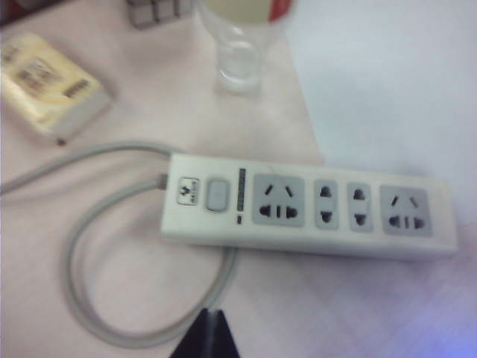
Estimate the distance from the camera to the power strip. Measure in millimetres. From the lens, the power strip is about 222 mm away.
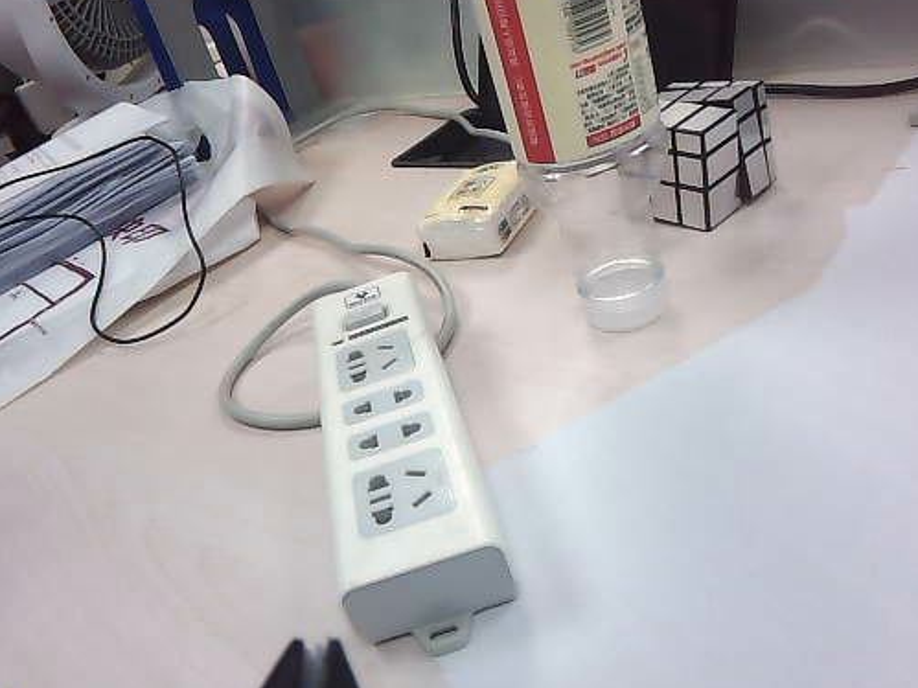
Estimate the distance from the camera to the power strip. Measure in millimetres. From the lens, the power strip is about 308 mm away.
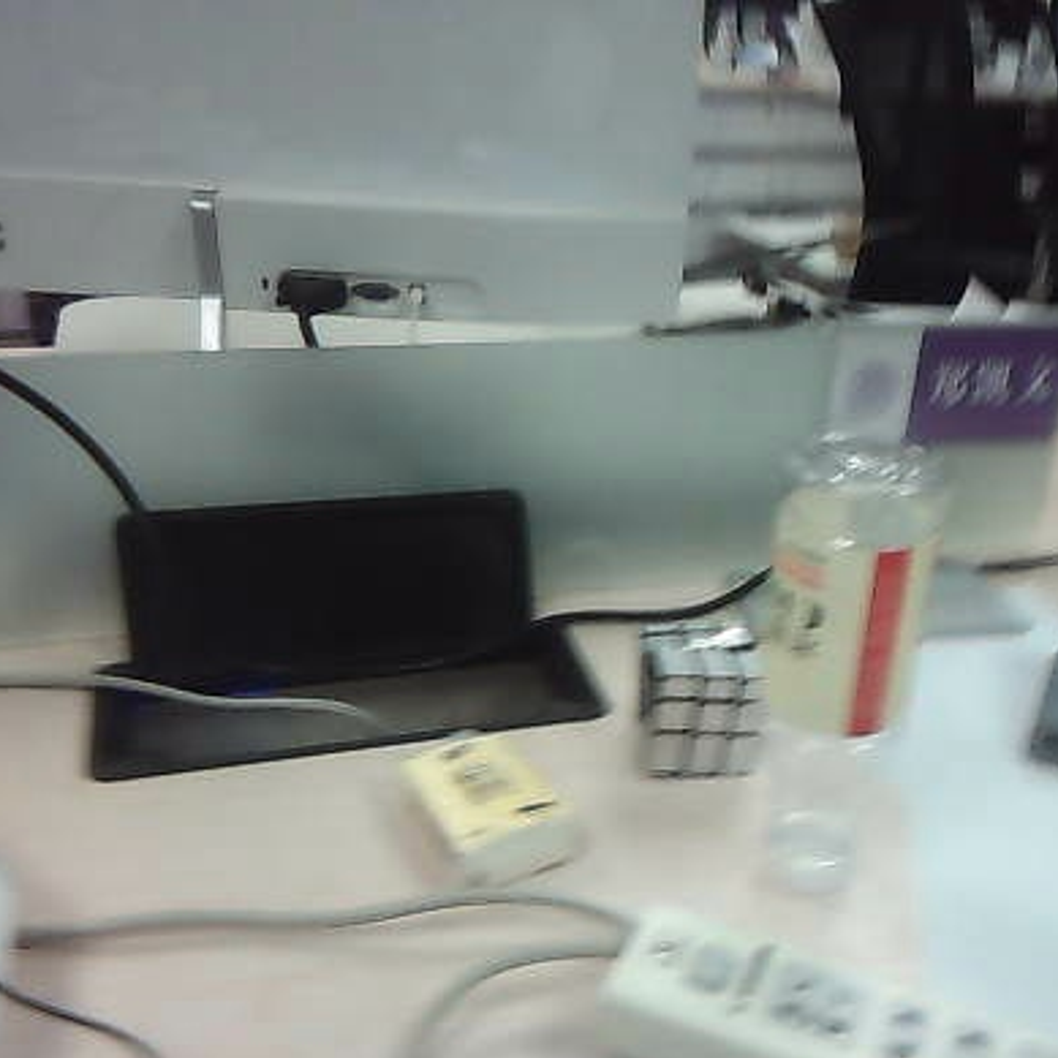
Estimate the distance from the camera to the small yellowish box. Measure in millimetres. From the lens, the small yellowish box is about 549 mm away.
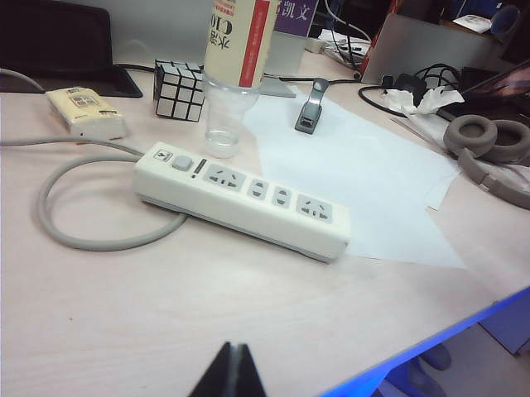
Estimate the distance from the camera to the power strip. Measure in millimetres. From the lens, the power strip is about 323 mm away.
